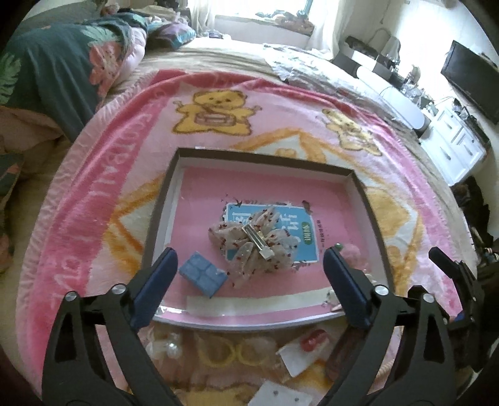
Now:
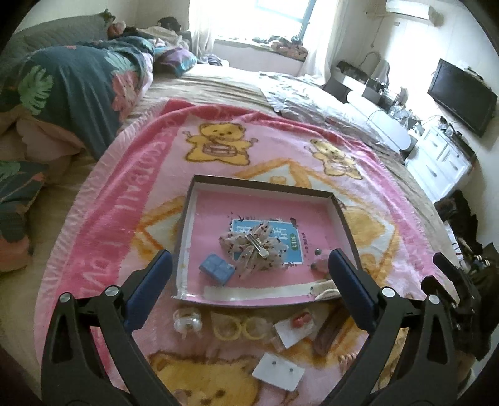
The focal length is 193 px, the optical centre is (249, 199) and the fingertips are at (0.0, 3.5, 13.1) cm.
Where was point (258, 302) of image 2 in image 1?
[257, 319]
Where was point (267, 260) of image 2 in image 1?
[272, 262]
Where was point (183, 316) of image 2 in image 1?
[158, 339]
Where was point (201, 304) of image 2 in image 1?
[180, 325]
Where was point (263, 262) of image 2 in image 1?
[265, 265]
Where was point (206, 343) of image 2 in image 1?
[191, 368]
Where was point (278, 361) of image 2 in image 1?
[281, 391]
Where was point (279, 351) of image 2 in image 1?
[283, 381]
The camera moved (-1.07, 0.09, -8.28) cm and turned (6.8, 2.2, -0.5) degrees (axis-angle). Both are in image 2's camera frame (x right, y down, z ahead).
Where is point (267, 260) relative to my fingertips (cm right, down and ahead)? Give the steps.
Match in image 1: (272, 262)
Lens distortion: small
Without the rotation = (272, 262) rotated by (-6.8, -2.2, 0.5) degrees = (265, 288)
Shift in y = 288 - 260 = 28 px
Pixels from centre = 288 - 199 = 89 px
Depth = (focal length · move down - pixels from centre · move ahead) / shift = (193 · 0.09 - 89 · (-8.28)) / 28 = (17.37 - (-736.92)) / 28 = 754.29 / 28 = 26.9 cm
Right of the camera ≈ 2.7 cm
Down from the camera ≈ 8.9 cm
Offset = (right, down, depth) - fingertips = (2.7, 8.9, 26.9) - (0.0, 3.5, 13.1) = (2.7, 5.4, 13.8) cm
If I closed now, would that point be between the fingertips? no
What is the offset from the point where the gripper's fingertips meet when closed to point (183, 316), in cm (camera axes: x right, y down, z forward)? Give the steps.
Match in image 1: (158, 339)
Lens distortion: too large to triangulate
Estimated depth ≈ 19.3 cm
Right of the camera ≈ -8.0 cm
Down from the camera ≈ 14.3 cm
Offset = (right, down, depth) - fingertips = (-8.0, 14.3, 19.3) - (0.0, 3.5, 13.1) = (-8.0, 10.8, 6.2) cm
If I closed now, would that point be between the fingertips? no
